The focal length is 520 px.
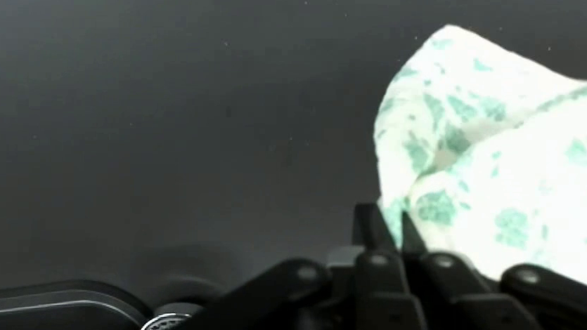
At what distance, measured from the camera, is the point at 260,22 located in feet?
1.229

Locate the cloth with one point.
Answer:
(540, 214)

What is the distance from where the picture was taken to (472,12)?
36.3cm

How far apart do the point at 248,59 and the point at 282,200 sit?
0.124 metres

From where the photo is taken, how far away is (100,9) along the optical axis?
0.378 metres

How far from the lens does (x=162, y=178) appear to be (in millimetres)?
438

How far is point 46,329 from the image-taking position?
477mm

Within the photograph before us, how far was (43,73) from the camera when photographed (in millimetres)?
402

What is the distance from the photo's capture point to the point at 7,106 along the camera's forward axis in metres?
0.417

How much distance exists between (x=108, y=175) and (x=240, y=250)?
0.132m

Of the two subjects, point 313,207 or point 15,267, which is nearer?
point 313,207

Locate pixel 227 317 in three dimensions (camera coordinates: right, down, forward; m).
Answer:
(-0.013, 0.031, 0.103)

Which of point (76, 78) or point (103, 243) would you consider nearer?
point (76, 78)

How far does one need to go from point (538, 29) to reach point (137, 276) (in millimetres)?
399

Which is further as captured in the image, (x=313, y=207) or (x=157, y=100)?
(x=313, y=207)

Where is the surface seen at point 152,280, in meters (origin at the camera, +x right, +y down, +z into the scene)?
(-0.135, 0.111, 0.491)

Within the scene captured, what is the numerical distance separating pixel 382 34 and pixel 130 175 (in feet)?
0.777

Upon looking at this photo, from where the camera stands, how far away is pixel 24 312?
49.9cm
